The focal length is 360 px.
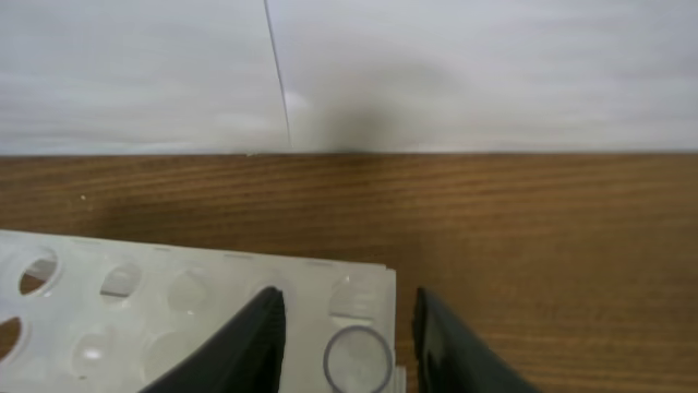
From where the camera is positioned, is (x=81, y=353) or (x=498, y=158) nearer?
(x=81, y=353)

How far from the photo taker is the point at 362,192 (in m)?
0.261

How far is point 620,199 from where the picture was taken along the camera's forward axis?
0.264 metres

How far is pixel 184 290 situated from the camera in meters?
0.132

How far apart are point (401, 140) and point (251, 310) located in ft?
0.683

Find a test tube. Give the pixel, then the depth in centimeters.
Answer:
(358, 358), 11.9 centimeters

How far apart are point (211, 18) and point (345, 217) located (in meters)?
0.144

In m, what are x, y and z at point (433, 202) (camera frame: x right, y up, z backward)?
(0.061, -0.001, -0.259)

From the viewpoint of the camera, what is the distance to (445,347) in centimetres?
7.0

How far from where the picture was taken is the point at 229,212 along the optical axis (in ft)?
0.820

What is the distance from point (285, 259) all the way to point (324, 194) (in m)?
0.127

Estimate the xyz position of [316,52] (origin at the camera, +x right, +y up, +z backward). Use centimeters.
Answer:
(-1.8, 8.4, -20.3)

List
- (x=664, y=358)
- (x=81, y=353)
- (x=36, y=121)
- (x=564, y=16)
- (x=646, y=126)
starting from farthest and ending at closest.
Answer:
(x=646, y=126) → (x=36, y=121) → (x=664, y=358) → (x=564, y=16) → (x=81, y=353)

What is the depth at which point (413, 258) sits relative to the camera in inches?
9.33

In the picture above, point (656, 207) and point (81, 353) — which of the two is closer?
point (81, 353)

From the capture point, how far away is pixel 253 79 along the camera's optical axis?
0.215 m

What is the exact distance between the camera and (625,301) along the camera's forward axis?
225mm

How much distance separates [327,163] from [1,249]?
18.7cm
